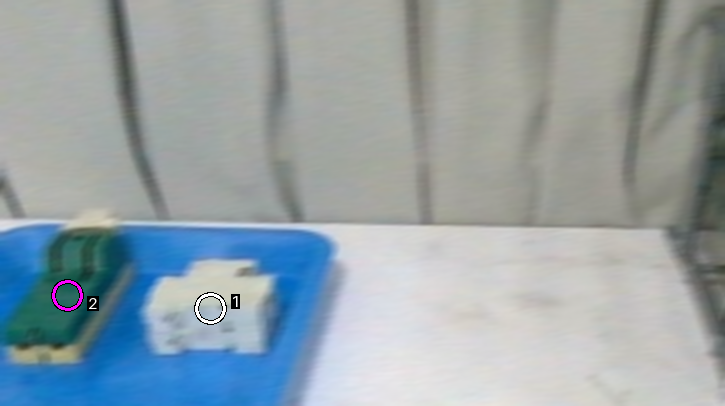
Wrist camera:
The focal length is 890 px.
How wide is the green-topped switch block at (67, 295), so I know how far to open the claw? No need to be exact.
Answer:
I'd put it at 5 cm.
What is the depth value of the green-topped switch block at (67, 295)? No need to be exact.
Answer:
Roughly 59 cm.
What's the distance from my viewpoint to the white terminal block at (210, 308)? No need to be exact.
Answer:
Looks like 58 cm.
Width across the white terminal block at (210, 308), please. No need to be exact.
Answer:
Approximately 8 cm.
